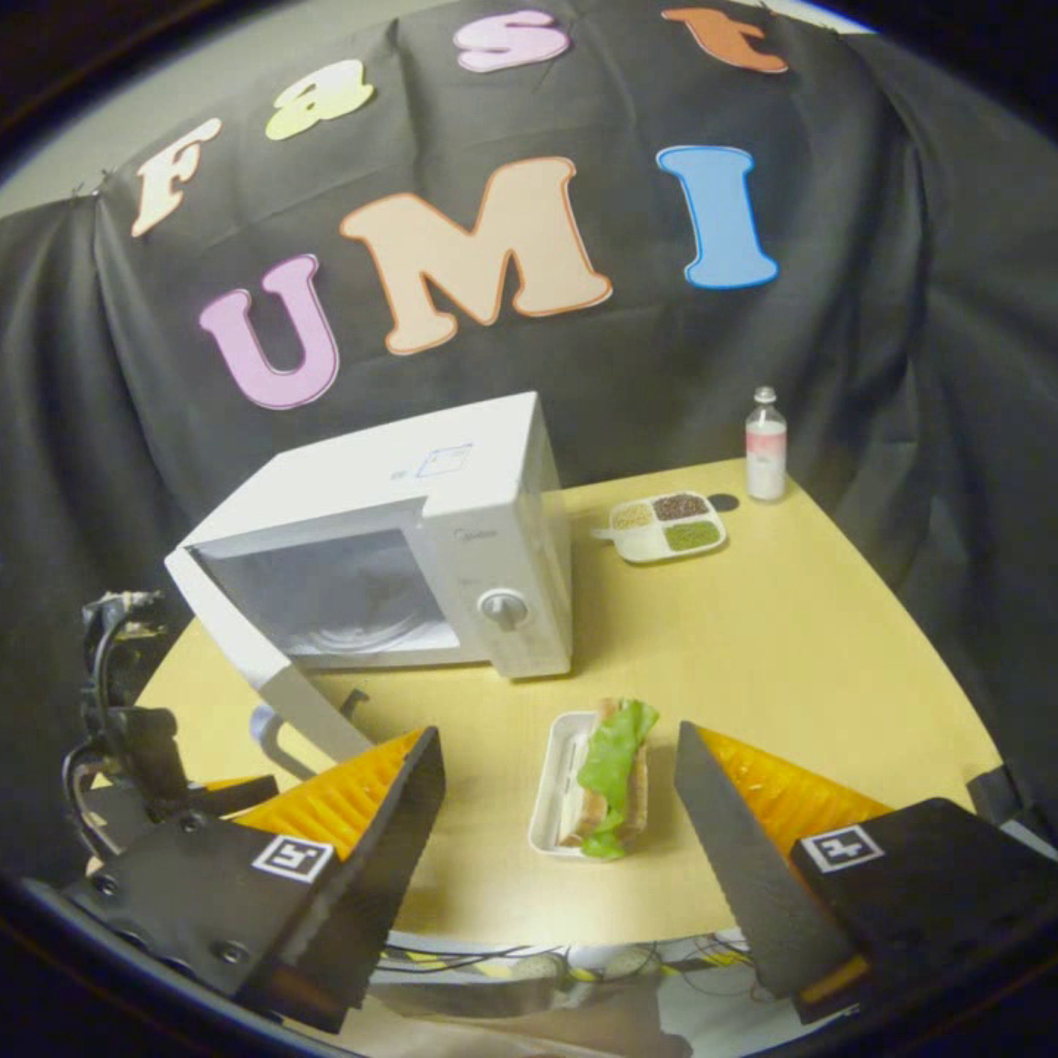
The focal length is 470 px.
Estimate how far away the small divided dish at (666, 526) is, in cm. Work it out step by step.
True span ≈ 17.7 cm
Edge pixels: (602, 540), (721, 517)
Apparent span = √((721 - 602)² + (540 - 517)²) = 121 px
Distance from the camera = focal length · true span / apparent span = 470 · 17.7 / 121 = 68.8 cm
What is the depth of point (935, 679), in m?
0.34
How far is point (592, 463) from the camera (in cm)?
81.5
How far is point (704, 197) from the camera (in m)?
0.50
